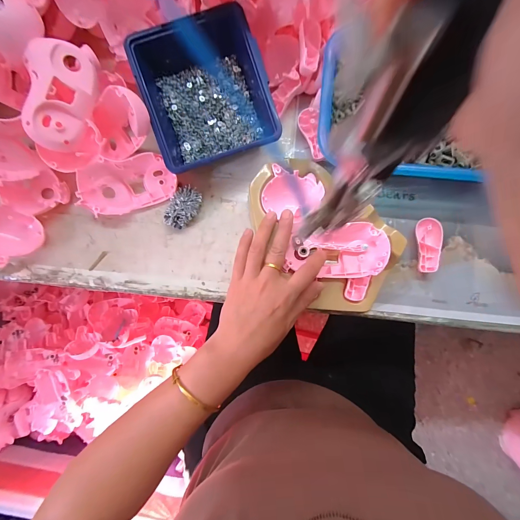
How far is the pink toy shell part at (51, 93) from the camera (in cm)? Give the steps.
Endpoints: (60, 39), (60, 152)
True span ≈ 12.5 cm
Span in the image = 152 - 39 = 113 px
Focal length ≈ 270 px
Depth = focal length × true span / span in the image = 270 × 12.5 / 113 = 29.9 cm
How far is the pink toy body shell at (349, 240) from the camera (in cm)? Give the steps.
Endpoints: (287, 250), (391, 249)
True span ≈ 11.9 cm
Span in the image = √((391 - 287)² + (250 - 249)²) = 104 px
Depth = focal length × true span / span in the image = 270 × 11.9 / 104 = 30.9 cm
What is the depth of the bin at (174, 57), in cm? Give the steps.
Endpoints: (191, 15), (236, 154)
True span ≈ 18.5 cm
Span in the image = √((236 - 191)² + (154 - 15)²) = 146 px
Depth = focal length × true span / span in the image = 270 × 18.5 / 146 = 34.2 cm
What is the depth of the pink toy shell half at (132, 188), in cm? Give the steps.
Endpoints: (76, 195), (174, 174)
True span ≈ 12.8 cm
Span in the image = √((174 - 76)² + (195 - 174)²) = 100 px
Depth = focal length × true span / span in the image = 270 × 12.8 / 100 = 34.6 cm
